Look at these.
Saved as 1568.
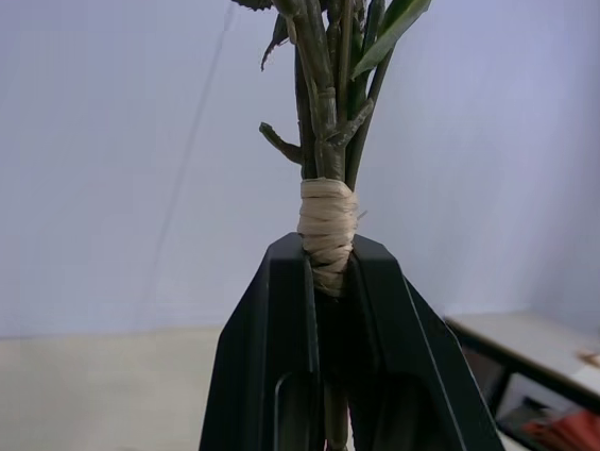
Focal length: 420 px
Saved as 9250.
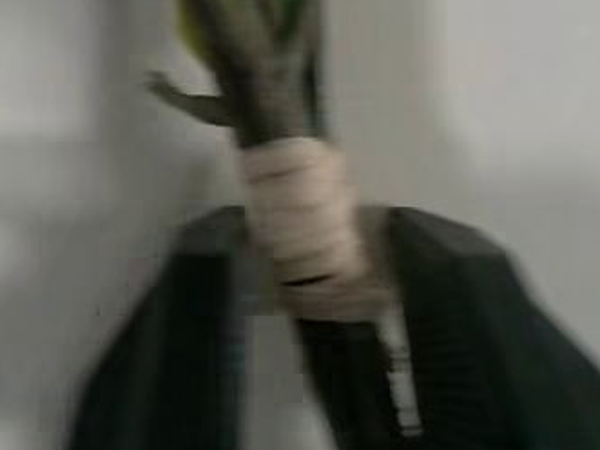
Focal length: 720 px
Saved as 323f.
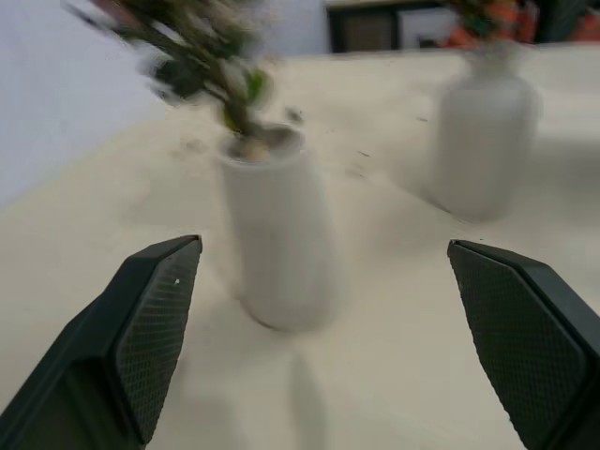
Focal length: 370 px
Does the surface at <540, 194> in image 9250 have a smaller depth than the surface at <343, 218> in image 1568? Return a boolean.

false

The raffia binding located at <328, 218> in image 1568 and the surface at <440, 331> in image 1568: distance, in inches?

1.1

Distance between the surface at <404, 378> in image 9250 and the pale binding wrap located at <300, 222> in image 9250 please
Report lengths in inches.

1.0

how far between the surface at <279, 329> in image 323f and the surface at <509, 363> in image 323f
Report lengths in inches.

8.1

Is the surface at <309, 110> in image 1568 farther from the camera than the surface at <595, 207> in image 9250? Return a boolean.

false

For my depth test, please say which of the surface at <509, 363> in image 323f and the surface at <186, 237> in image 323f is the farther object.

surface at <186, 237> in image 323f

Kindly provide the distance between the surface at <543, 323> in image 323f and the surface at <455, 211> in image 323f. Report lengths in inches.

11.2

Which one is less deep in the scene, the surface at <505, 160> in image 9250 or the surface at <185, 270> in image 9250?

surface at <185, 270> in image 9250

